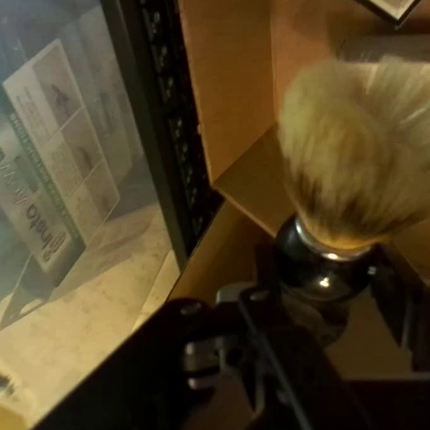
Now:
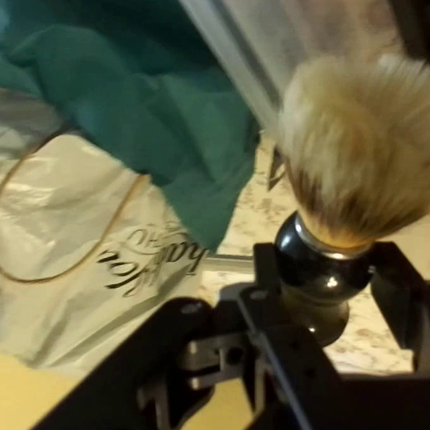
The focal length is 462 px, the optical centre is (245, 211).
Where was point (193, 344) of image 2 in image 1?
on the gripper
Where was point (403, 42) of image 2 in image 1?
[168, 238]
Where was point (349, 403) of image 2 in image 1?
on the gripper
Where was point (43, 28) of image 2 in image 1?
out of view
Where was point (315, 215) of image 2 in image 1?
moved
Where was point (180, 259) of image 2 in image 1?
out of view
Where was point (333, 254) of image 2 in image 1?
moved
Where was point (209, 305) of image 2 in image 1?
on the gripper
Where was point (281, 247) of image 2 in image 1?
on the gripper
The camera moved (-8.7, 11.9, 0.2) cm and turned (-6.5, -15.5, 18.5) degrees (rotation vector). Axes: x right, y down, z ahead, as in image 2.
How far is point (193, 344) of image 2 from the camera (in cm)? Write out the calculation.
Match in image 1: it moves with the camera, so can't triangulate
Estimated depth ≈ 11.1 cm
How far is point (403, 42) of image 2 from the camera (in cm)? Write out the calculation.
Match in image 1: (168, 238)
Lens distortion: small
Corrected for the turn = (168, 238) rotated by (6.5, 15.5, -18.5) degrees = (296, 189)
Shift in y = 189 − 42 = 147 px
Pixels from centre = 189 − 211 = -22 px
Depth = (focal length × move down − pixels from centre × move ahead) / shift = (462 × 11.9 − (-22) × 0.2) / 147 = (5497.8 − (-4.4)) / 147 = 5502.2 / 147 = 37.4 cm
